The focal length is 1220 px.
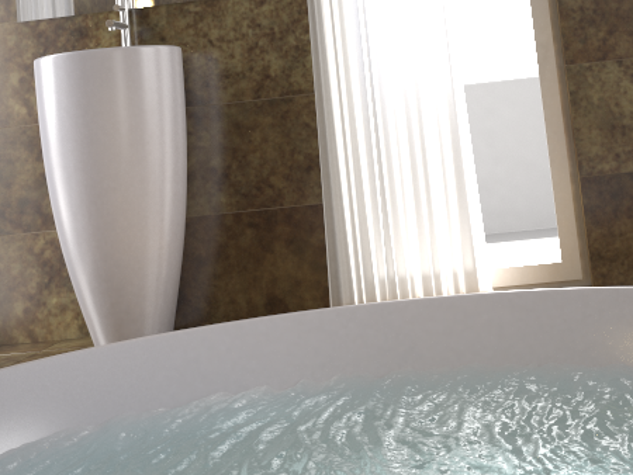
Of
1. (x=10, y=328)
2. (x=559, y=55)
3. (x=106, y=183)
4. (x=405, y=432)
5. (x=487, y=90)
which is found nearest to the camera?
(x=405, y=432)

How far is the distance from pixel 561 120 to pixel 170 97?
1270mm

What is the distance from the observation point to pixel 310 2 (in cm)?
393

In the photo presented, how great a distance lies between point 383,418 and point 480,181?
4.42m

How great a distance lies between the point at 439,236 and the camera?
13.0ft

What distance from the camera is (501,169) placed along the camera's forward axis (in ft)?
21.2

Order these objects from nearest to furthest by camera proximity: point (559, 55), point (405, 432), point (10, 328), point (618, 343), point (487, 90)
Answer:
1. point (405, 432)
2. point (618, 343)
3. point (559, 55)
4. point (10, 328)
5. point (487, 90)

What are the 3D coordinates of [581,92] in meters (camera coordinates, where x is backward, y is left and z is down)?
(-3.85, -0.85, -0.46)

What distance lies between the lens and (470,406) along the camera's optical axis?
7.15 feet

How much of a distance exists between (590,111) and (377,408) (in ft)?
6.25

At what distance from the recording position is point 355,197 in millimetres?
3961

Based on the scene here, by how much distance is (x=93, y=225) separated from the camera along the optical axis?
12.3 ft

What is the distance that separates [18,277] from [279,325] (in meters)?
1.84

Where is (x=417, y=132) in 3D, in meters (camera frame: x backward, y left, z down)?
(-3.95, -0.32, -0.34)

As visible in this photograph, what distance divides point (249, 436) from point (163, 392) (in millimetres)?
368

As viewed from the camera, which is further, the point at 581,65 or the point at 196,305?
the point at 196,305

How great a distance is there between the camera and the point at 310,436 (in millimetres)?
2126

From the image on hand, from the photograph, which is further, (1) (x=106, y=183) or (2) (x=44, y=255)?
(2) (x=44, y=255)

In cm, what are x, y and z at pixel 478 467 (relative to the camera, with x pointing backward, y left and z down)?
(-183, -23, 32)

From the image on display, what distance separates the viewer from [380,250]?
397 cm

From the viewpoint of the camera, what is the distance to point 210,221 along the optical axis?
4106mm

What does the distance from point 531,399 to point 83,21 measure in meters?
2.46

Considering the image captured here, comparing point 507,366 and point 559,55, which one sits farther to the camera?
point 559,55
